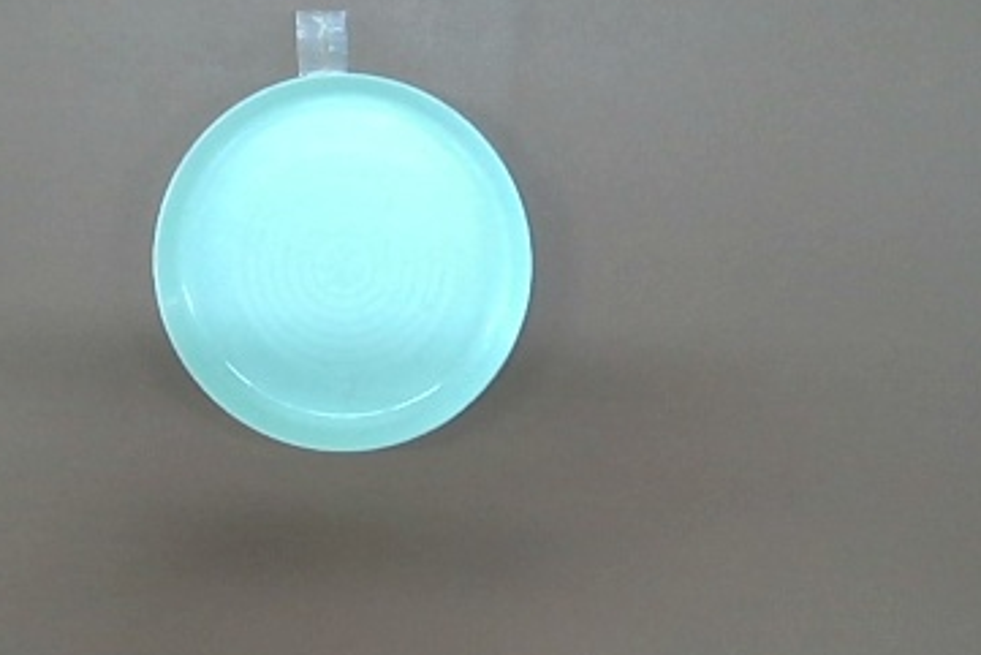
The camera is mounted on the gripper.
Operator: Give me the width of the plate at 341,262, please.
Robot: roughly 19 cm
